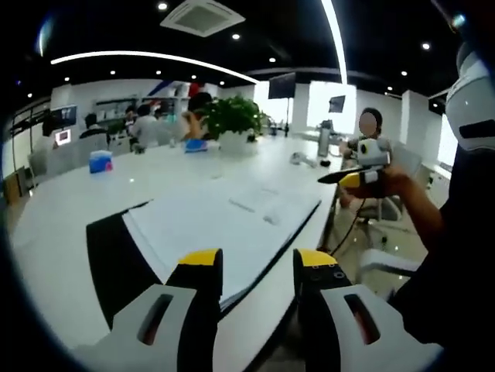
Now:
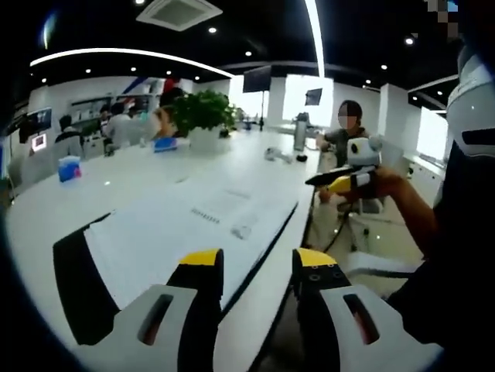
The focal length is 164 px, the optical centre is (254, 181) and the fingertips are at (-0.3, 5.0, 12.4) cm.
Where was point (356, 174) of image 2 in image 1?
[365, 172]
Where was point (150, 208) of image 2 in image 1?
[187, 199]
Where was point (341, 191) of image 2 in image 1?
[350, 187]
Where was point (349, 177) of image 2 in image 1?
[357, 174]
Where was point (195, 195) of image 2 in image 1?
[226, 192]
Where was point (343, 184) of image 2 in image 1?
[352, 180]
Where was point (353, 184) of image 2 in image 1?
[361, 180]
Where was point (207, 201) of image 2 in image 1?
[238, 197]
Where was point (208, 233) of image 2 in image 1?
[237, 225]
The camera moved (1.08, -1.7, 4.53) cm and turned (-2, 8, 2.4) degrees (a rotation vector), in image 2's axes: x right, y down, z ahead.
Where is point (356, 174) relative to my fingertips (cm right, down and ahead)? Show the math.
Match in image 1: (365, 172)
Lens distortion: too large to triangulate
Depth ≈ 28.0 cm
Right of the camera ≈ 20.3 cm
Down from the camera ≈ -1.3 cm
Offset = (right, down, depth) - fingertips = (20.3, -1.3, 28.0) - (-0.3, 5.0, 12.4) = (20.6, -6.3, 15.6) cm
If I closed now, would that point be between the fingertips? no
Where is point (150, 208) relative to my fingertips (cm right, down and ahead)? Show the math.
Match in image 1: (187, 199)
Lens distortion: too large to triangulate
Depth ≈ 28.7 cm
Right of the camera ≈ -21.7 cm
Down from the camera ≈ 5.6 cm
Offset = (right, down, depth) - fingertips = (-21.7, 5.6, 28.7) - (-0.3, 5.0, 12.4) = (-21.4, 0.6, 16.3) cm
If I closed now, would that point be between the fingertips? no
